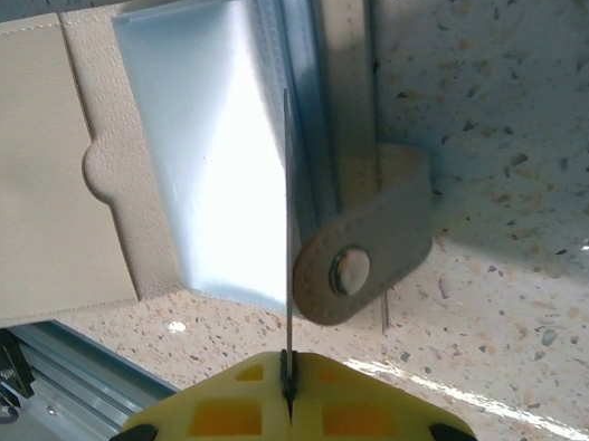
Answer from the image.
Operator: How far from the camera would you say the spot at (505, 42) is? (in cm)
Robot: 9 centimetres
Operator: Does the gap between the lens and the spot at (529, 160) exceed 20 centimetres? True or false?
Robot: false
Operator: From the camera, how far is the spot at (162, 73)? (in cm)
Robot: 11 centimetres
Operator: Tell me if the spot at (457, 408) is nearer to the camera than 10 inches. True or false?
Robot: true
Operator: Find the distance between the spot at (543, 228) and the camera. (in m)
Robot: 0.10 metres
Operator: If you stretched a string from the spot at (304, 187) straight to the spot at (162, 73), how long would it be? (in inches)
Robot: 2 inches
